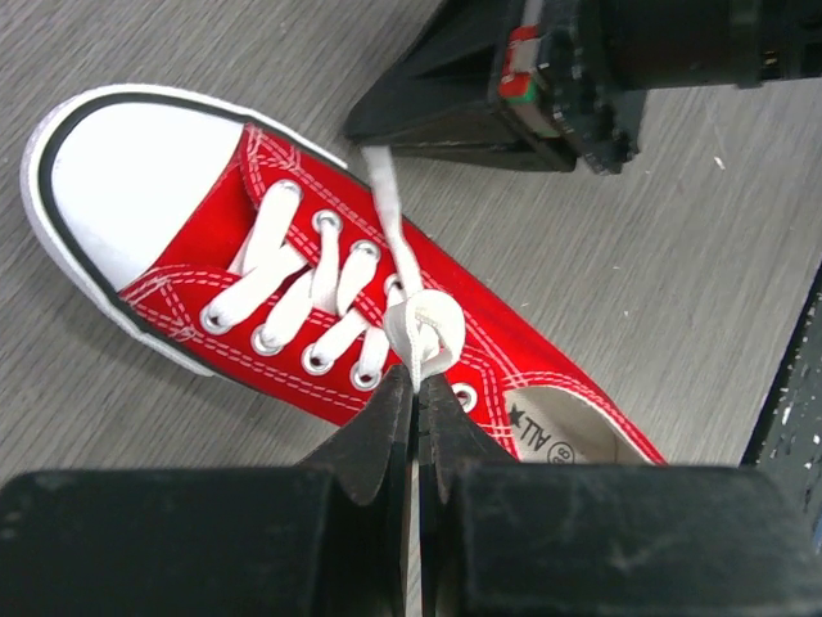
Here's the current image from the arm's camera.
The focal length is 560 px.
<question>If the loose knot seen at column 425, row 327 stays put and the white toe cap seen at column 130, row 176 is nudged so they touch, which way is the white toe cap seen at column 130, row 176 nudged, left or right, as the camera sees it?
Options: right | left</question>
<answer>right</answer>
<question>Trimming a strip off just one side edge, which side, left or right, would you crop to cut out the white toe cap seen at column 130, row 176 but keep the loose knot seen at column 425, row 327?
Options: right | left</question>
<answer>left</answer>
